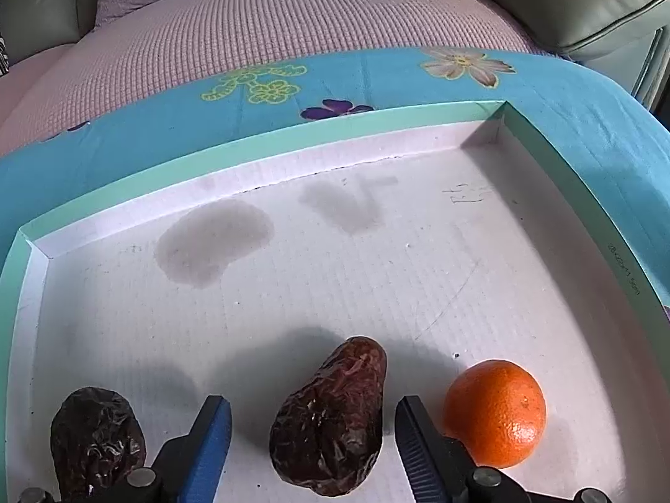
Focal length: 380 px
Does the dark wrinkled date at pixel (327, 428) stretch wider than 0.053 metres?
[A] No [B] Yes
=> [A]
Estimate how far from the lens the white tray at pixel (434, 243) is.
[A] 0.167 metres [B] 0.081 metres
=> [A]
